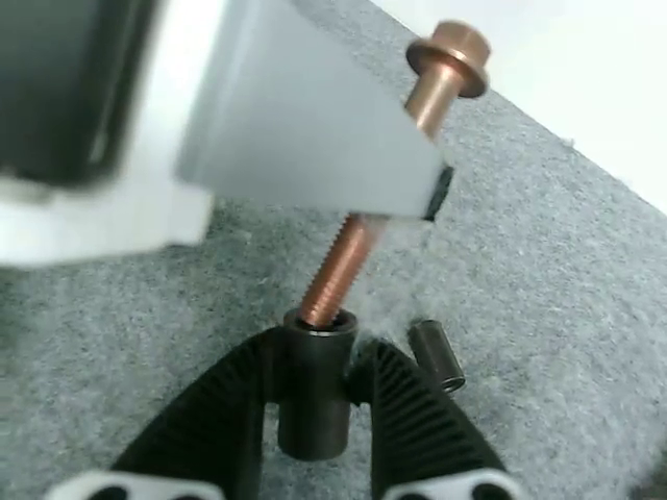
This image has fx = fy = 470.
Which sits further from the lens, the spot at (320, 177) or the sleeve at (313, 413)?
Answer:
The sleeve at (313, 413)
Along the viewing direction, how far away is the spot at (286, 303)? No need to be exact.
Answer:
Around 248 millimetres
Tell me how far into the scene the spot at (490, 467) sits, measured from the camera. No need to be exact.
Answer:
Around 79 millimetres
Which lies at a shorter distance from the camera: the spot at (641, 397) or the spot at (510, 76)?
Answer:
The spot at (641, 397)
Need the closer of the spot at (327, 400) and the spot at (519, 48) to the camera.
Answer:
The spot at (327, 400)
